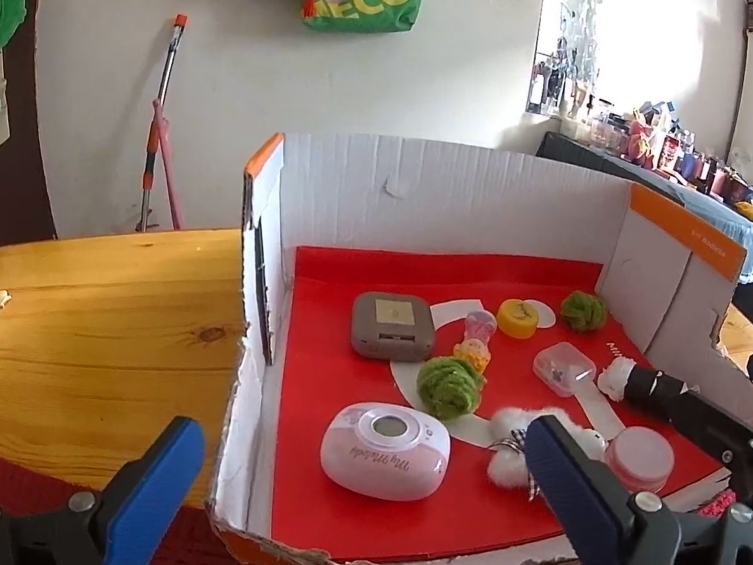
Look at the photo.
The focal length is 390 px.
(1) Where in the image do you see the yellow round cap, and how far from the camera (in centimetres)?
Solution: (x=516, y=318), 25 cm
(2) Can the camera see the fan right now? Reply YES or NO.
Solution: NO
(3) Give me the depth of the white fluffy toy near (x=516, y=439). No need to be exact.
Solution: 16 cm
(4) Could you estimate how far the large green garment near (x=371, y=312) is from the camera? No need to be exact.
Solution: not in this picture
